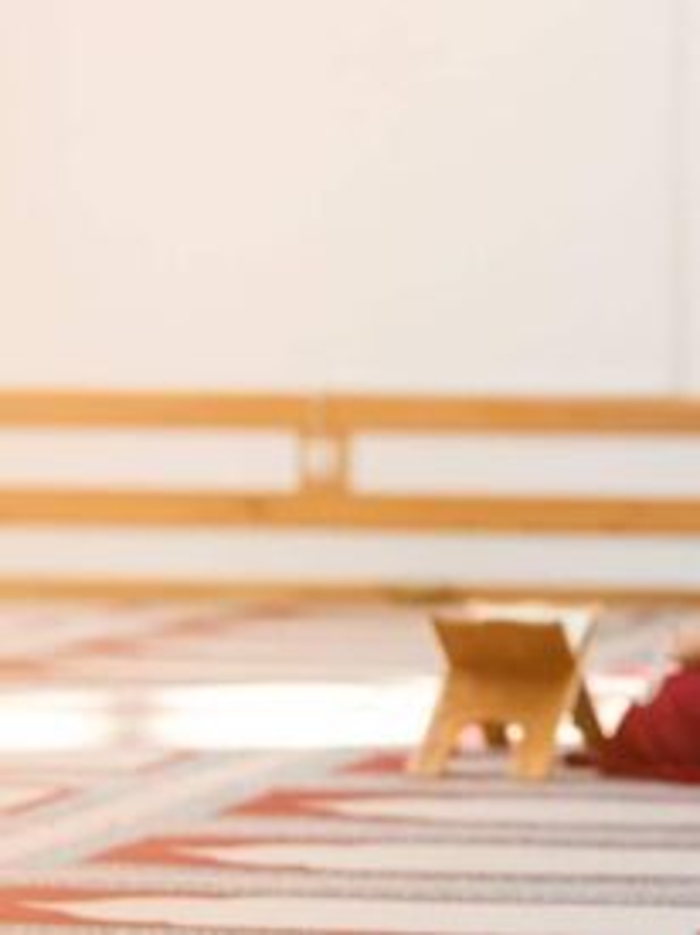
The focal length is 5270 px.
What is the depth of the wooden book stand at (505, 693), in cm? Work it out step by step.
Edges: (421, 740), (603, 740)
Physical span ~ 30.3 cm
Span in pixels = 603 - 421 = 182 px
Distance = focal length * physical span / span in pixels = 5270 * 30.3 / 182 = 877.4 cm
